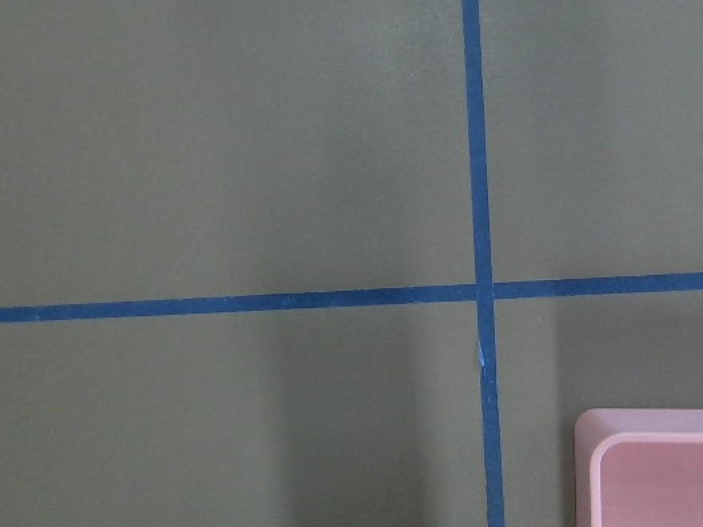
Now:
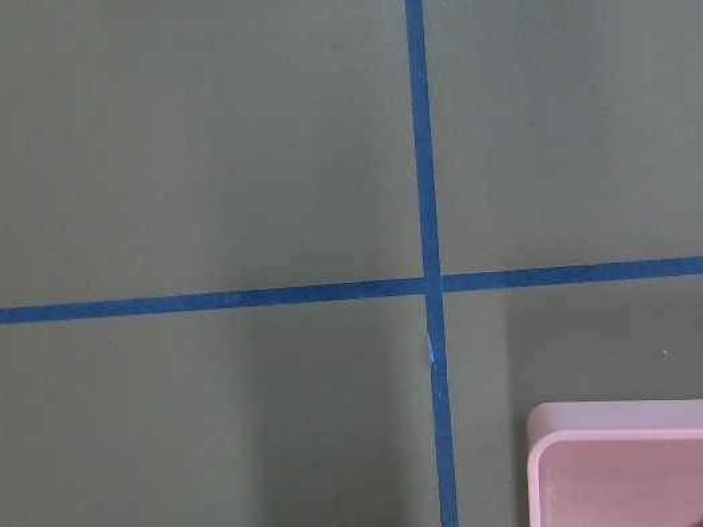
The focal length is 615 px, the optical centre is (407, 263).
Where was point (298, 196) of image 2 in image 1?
[355, 203]
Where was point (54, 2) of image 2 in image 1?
[124, 12]
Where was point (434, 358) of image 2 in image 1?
[484, 362]
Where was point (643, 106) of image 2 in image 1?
[693, 123]
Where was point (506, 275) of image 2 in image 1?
[556, 284]
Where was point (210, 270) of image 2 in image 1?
[268, 272]
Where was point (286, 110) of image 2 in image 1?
[345, 120]
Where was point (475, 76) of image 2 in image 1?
[529, 91]
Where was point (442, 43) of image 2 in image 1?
[498, 59]
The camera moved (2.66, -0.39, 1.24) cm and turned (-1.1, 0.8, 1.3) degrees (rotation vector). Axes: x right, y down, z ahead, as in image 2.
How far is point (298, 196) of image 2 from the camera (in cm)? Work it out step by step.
Match in image 1: (355, 203)
Lens distortion: small
Corrected for the turn = (355, 203) rotated by (1.1, -0.8, -1.3) degrees = (345, 192)
Shift in x = 345 - 298 = 47 px
Pixels from centre = 345 - 407 = -62 px
Depth = (focal length * move right - pixels from centre * move ahead) / shift = (615 * 2.66 - (-62) * 1.24) / 47 = (1635.9 - (-76.88)) / 47 = 1712.78 / 47 = 36.4 cm
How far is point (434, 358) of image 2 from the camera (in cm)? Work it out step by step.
Match in image 1: (484, 362)
Lens distortion: small
Corrected for the turn = (484, 362) rotated by (1.1, -0.8, -1.3) degrees = (477, 348)
Shift in x = 477 - 434 = 43 px
Pixels from centre = 477 - 407 = 70 px
Depth = (focal length * move right - pixels from centre * move ahead) / shift = (615 * 2.66 - 70 * 1.24) / 43 = (1635.9 - 86.8) / 43 = 1549.1 / 43 = 36.0 cm
